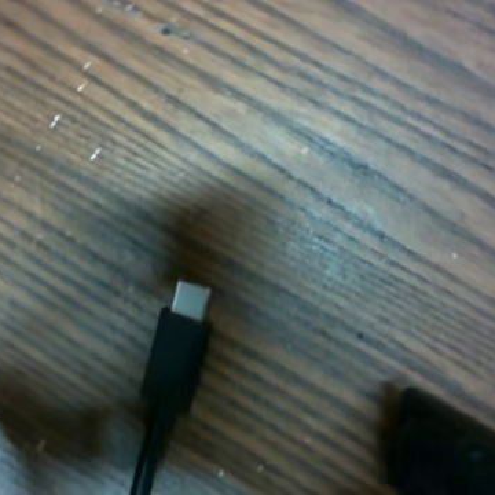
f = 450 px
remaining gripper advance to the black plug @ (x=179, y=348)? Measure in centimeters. 0.9cm.
